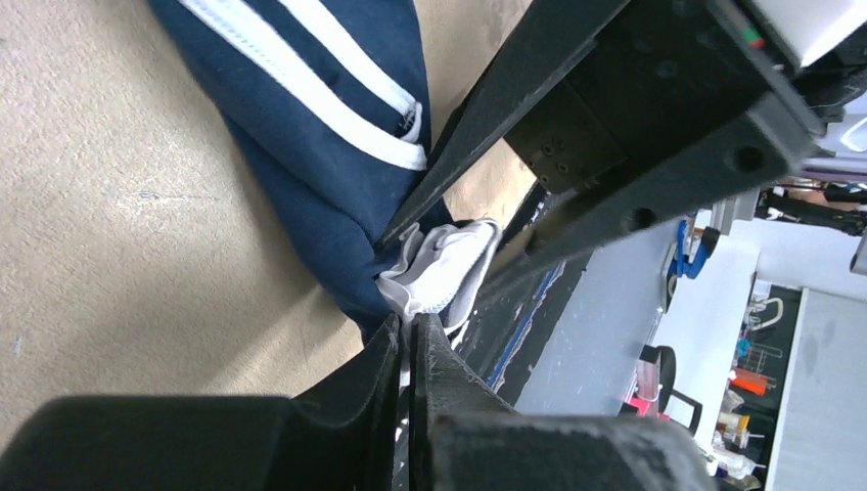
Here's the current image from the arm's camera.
Checking: how far is the briefs at (316, 153) from my camera right now? Measure in centimetres. Answer in a sentence.
Answer: The z-distance from the camera to the briefs at (316, 153) is 12.4 centimeters.
Estimate the left/right move needed to align the gripper with the briefs at (316, 153). Measure in centimetres. Answer in a sentence.
Answer: For the fingers to line up with the briefs at (316, 153), the hand should shift 2.7 centimeters left.
